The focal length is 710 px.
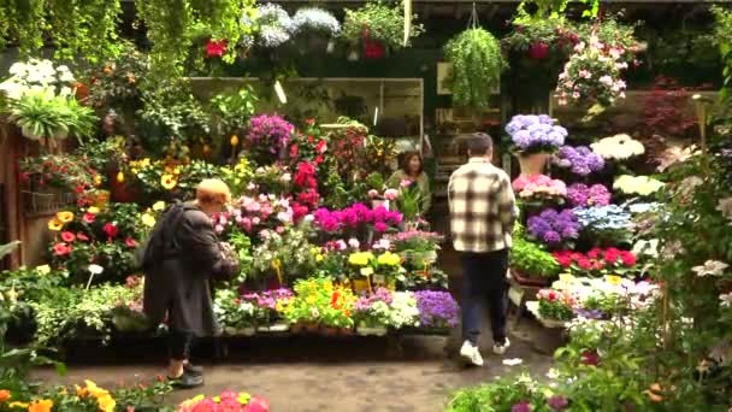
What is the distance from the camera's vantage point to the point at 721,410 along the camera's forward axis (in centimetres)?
228

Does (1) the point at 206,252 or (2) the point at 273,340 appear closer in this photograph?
(1) the point at 206,252

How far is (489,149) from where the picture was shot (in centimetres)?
531

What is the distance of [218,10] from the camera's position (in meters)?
2.79

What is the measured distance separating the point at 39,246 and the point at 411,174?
12.3 ft

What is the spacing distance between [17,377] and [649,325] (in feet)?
8.89

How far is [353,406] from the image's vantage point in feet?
15.0

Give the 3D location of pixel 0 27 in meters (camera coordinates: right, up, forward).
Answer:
(-1.42, 0.70, 2.78)

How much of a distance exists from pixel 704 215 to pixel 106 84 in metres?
5.54

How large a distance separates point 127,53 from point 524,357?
4.43m

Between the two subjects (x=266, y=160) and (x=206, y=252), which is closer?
(x=206, y=252)

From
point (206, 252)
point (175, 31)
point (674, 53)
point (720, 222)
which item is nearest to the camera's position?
point (720, 222)

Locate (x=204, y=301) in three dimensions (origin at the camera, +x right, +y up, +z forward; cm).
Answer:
(-113, -67, 498)

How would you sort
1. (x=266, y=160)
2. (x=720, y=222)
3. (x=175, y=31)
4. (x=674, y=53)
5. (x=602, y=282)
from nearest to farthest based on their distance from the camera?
(x=720, y=222)
(x=175, y=31)
(x=602, y=282)
(x=266, y=160)
(x=674, y=53)

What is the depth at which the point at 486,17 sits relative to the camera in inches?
344

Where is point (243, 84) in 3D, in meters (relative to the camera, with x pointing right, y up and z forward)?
(-1.34, 1.33, 7.83)

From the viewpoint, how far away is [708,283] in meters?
2.44

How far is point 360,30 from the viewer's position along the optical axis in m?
7.59

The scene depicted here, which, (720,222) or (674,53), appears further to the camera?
(674,53)

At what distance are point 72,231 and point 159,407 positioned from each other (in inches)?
130

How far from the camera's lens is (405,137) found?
356 inches

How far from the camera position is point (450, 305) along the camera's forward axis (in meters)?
5.64

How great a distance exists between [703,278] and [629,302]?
2.35 ft
